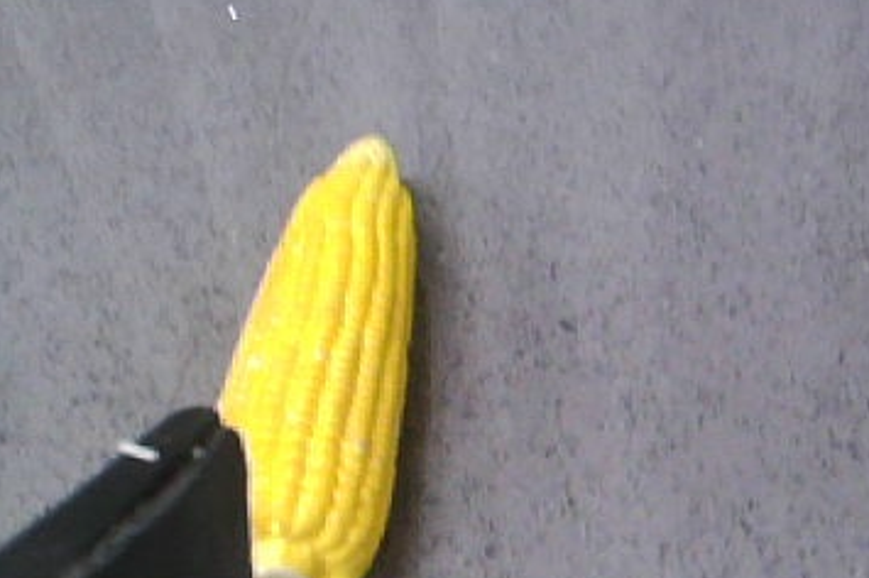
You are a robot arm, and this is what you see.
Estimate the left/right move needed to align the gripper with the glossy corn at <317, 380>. 75 mm left
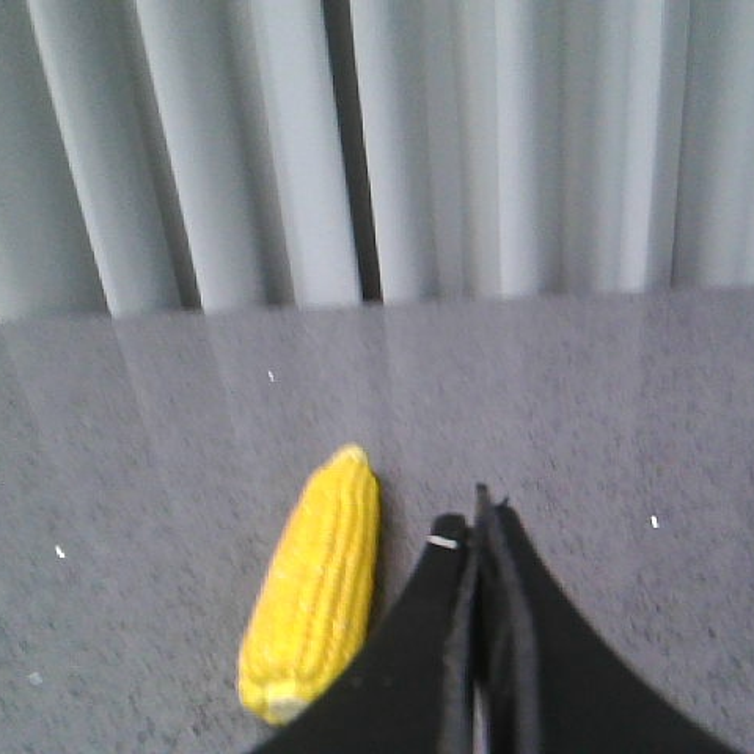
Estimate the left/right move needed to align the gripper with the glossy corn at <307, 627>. 71 mm left
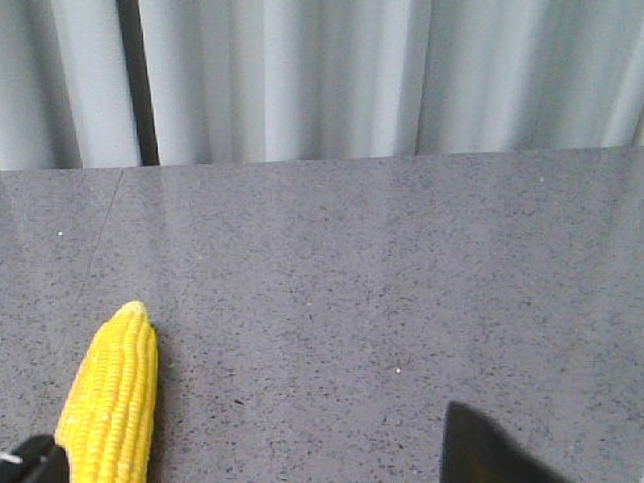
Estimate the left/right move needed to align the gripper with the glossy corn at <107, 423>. 75 mm left
